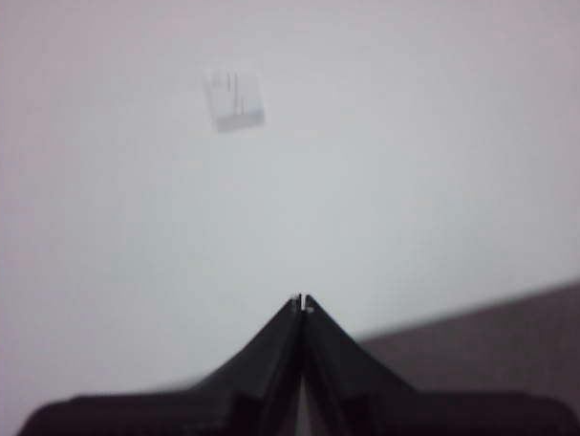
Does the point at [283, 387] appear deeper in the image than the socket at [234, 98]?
no
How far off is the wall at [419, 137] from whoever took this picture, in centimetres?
82.3 centimetres
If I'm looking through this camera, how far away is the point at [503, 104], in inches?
33.1 inches
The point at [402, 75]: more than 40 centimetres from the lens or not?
yes
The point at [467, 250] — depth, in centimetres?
88.0 centimetres
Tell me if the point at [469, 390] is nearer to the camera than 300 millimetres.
no
